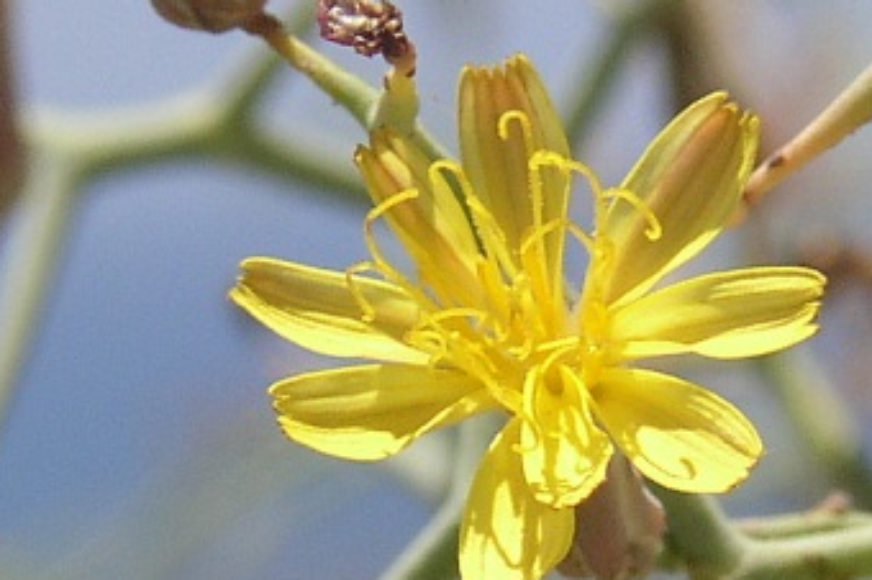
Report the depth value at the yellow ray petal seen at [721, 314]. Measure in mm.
78 mm
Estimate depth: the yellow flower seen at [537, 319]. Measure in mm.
81 mm
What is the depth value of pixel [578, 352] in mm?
80 mm
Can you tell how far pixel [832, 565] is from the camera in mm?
78 mm
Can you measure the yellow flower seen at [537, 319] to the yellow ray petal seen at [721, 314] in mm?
5 mm
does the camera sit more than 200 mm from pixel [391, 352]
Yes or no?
no
